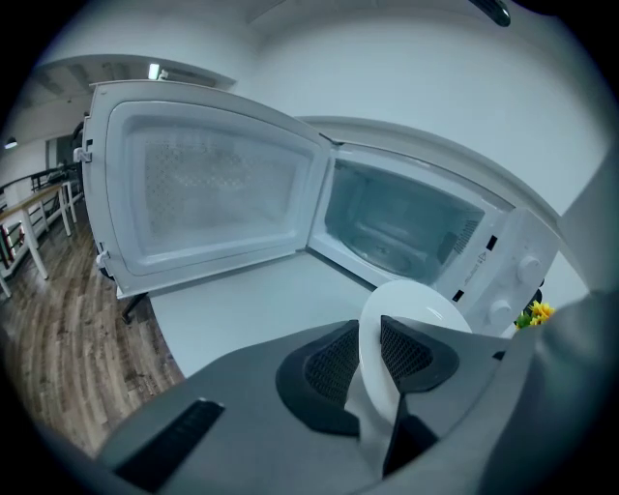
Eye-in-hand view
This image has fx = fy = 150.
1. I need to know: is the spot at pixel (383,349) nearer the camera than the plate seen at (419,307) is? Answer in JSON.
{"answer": true}
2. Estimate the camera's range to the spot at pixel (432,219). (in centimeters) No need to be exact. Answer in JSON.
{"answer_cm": 39}
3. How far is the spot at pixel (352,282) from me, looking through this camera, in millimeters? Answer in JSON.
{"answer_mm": 307}
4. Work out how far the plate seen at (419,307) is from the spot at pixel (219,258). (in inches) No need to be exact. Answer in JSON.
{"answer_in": 10}
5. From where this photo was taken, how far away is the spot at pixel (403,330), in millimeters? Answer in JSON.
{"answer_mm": 63}
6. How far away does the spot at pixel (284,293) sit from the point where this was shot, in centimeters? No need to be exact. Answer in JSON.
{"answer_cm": 23}
